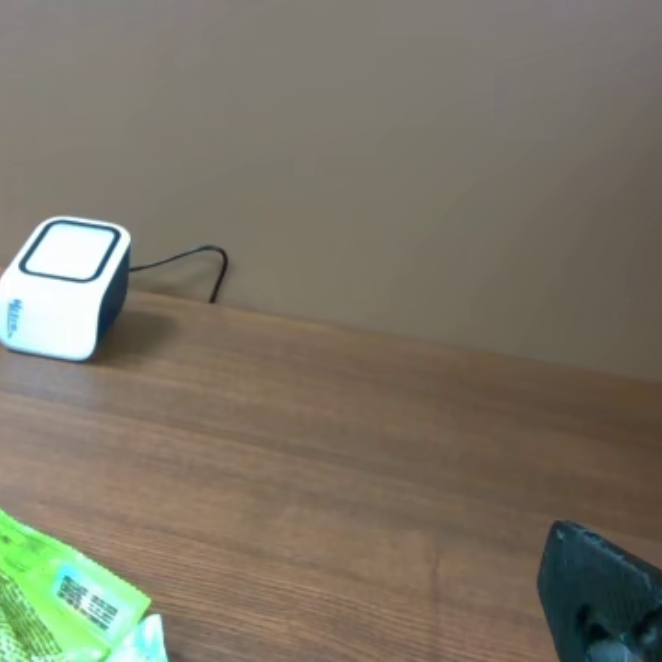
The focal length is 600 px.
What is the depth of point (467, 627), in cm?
30.7
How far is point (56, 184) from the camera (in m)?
0.624
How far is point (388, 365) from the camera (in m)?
0.565
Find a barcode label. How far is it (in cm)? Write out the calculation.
Location: (98, 609)
Endpoints: (59, 582), (113, 621)
Span in the image = √((113 - 59)² + (621 - 582)²) = 67 px
Physical span ≈ 3.0 cm
Depth = focal length · physical span / span in the image = 600 · 3.0 / 67 = 26.9 cm
